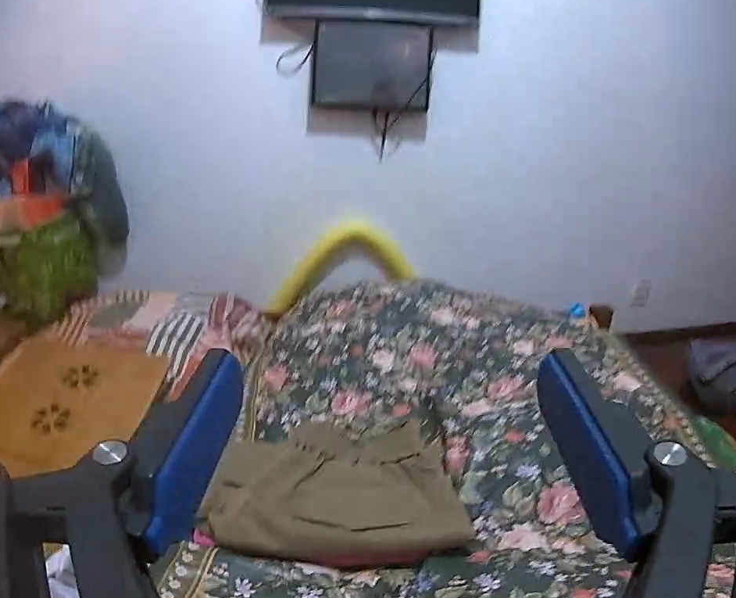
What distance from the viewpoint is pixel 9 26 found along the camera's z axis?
4.257ft

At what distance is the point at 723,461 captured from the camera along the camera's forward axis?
0.539 metres

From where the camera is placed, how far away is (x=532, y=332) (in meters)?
0.875

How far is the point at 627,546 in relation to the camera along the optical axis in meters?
0.072

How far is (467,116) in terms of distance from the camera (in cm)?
156.4

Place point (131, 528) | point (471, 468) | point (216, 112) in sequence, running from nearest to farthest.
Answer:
1. point (131, 528)
2. point (471, 468)
3. point (216, 112)

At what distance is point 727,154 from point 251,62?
207.0 centimetres

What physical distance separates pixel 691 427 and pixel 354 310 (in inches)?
25.30

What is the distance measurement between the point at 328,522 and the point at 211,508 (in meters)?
0.129

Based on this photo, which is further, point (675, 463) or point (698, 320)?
point (698, 320)

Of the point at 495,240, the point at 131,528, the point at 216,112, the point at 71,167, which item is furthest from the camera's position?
the point at 495,240

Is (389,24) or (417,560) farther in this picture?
(389,24)

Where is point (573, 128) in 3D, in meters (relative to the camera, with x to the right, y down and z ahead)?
(0.773, -0.621, 1.598)

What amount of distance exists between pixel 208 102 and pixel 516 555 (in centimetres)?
158.4

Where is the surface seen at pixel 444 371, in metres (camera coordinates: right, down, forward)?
(0.125, 0.122, 0.787)

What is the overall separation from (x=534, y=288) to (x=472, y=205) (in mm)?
438

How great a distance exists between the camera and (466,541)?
0.439 meters

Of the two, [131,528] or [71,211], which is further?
[71,211]

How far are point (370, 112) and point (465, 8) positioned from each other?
0.484 metres

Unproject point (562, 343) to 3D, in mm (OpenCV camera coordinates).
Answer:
(355, 89, 834)

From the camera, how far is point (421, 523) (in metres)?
0.452

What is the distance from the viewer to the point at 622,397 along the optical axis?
26.11 inches

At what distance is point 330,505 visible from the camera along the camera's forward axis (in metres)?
0.468
